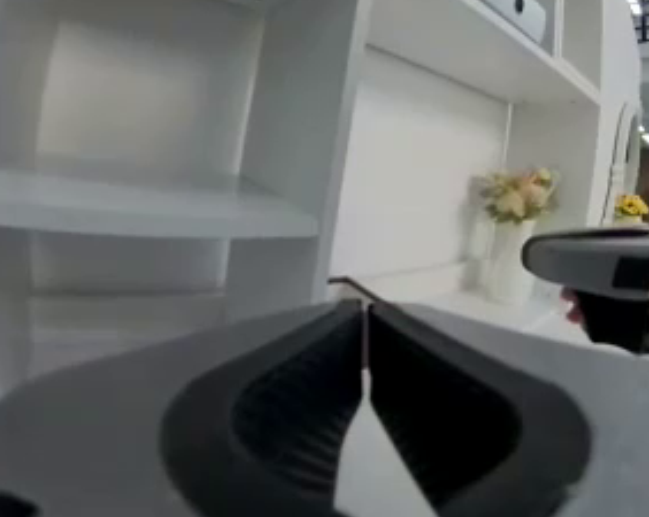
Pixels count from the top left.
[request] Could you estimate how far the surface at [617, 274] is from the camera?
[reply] approximately 15.9 cm
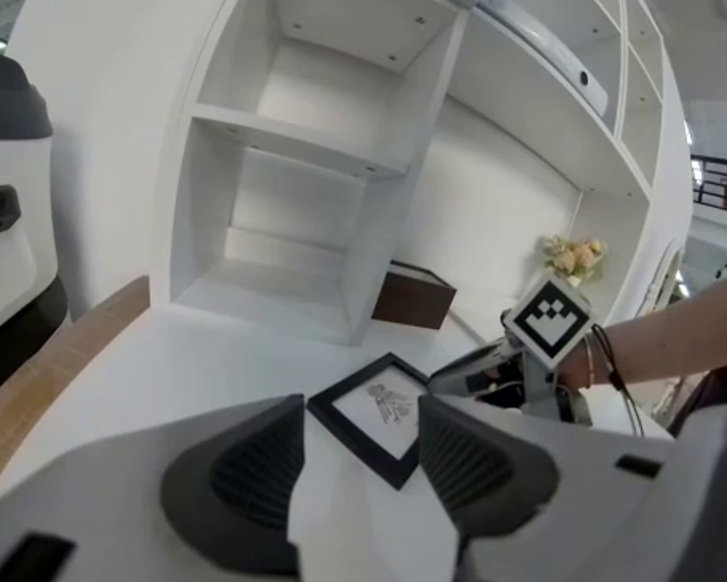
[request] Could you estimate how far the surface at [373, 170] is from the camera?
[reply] approximately 30.3 cm
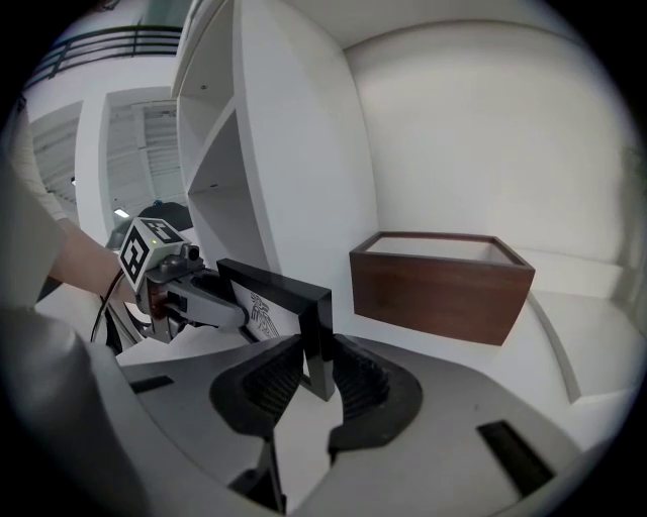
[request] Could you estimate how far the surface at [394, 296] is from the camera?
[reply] approximately 16.4 cm
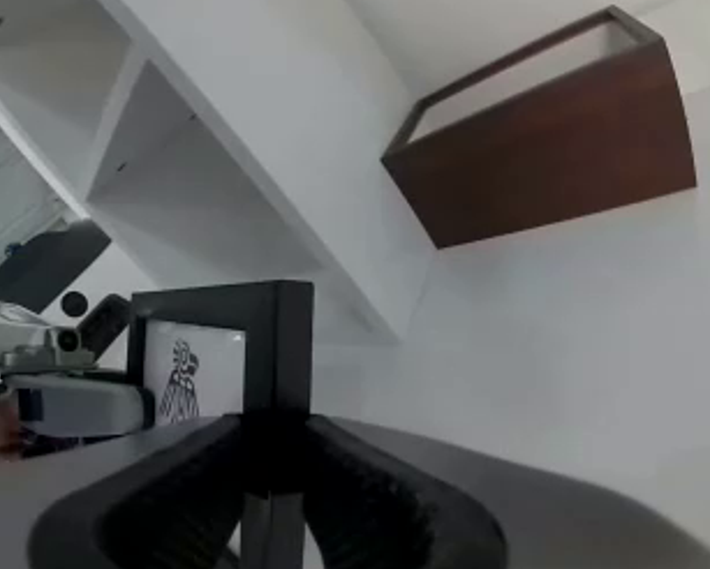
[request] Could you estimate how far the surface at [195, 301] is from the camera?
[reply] approximately 13.1 cm
